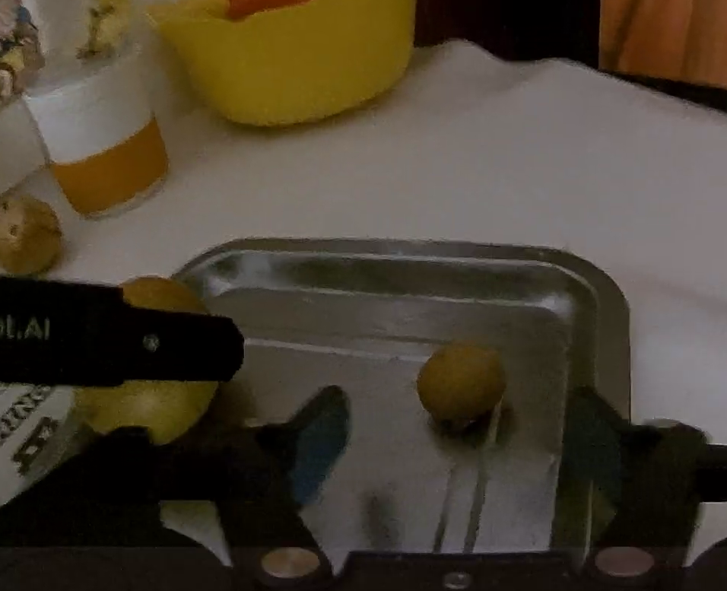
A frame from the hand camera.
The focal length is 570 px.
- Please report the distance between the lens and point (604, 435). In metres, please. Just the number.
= 0.097
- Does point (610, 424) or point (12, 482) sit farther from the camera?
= point (12, 482)
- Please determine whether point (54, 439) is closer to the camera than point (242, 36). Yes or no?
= yes
